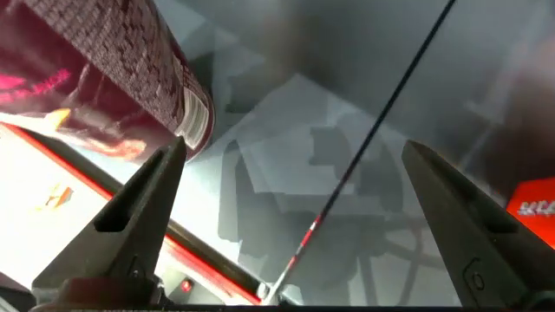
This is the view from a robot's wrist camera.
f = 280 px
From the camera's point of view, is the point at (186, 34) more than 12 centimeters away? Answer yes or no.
yes
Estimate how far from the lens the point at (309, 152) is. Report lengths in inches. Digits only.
6.7
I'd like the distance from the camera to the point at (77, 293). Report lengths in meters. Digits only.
0.060
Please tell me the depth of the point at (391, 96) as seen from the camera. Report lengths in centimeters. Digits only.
17.8
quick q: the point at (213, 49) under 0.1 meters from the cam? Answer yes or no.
no
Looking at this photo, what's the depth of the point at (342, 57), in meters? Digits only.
0.185
